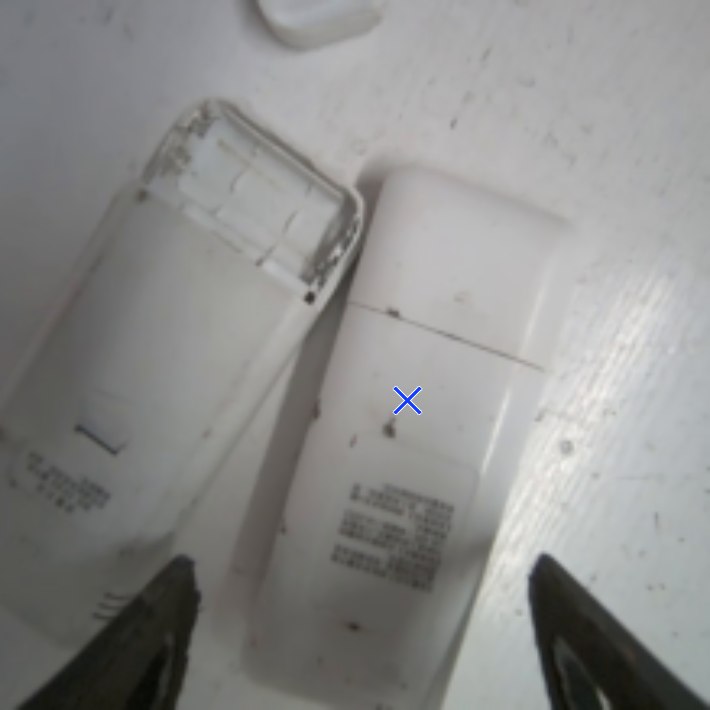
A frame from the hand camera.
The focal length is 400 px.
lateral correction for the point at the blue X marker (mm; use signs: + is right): 13
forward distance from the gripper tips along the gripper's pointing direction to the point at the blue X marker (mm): 19
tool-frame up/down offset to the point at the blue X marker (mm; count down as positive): -34
